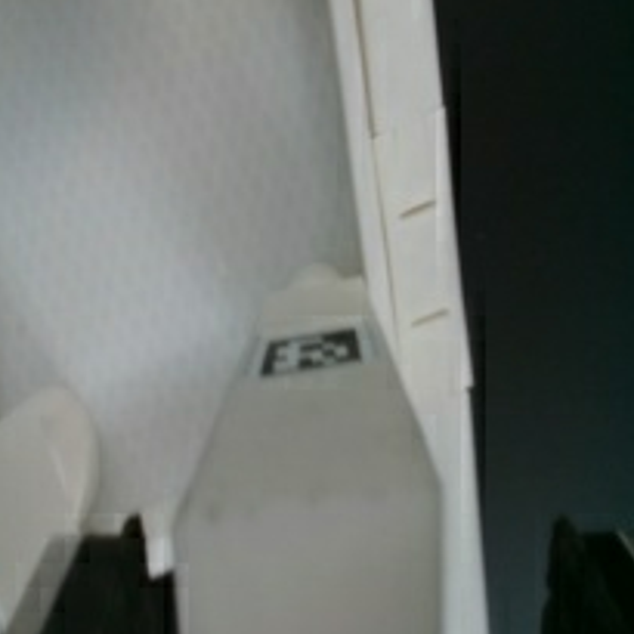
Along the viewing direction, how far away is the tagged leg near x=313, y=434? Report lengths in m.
0.07 meters
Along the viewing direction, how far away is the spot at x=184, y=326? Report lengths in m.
0.18 meters
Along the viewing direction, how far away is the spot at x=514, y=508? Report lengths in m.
0.19 meters
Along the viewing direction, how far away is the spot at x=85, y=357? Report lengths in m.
0.18 meters
